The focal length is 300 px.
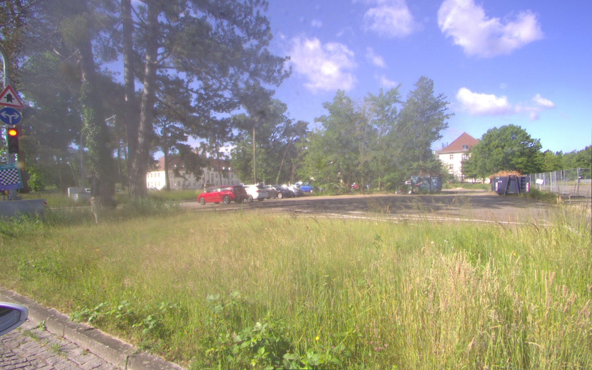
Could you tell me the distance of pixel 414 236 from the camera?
5478 millimetres

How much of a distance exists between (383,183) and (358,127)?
19.4ft

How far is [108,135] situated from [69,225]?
6469 millimetres

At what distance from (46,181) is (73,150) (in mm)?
4928

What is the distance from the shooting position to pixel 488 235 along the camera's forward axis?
543 centimetres

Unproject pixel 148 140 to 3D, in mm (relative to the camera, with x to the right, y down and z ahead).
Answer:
(-6746, -2192, 13838)

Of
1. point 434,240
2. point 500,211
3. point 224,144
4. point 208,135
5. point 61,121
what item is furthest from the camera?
point 61,121

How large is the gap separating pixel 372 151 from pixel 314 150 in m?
6.19

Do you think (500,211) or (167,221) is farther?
(500,211)

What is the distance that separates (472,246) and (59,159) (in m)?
45.0

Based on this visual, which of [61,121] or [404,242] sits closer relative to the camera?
[404,242]

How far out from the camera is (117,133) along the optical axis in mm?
64945

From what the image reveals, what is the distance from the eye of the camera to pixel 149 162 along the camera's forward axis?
14013mm

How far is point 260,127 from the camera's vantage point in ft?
63.5

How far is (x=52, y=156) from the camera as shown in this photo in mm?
30087

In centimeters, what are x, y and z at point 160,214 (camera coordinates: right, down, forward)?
(-490, 84, 1088)

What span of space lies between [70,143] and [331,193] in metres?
34.9

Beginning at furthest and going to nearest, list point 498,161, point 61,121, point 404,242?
point 498,161
point 61,121
point 404,242

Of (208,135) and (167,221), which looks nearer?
(167,221)

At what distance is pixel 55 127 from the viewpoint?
33222mm

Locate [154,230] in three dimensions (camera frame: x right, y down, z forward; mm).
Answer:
(-3670, 998, 7819)

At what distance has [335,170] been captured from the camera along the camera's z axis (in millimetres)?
32206

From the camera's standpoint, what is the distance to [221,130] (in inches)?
714
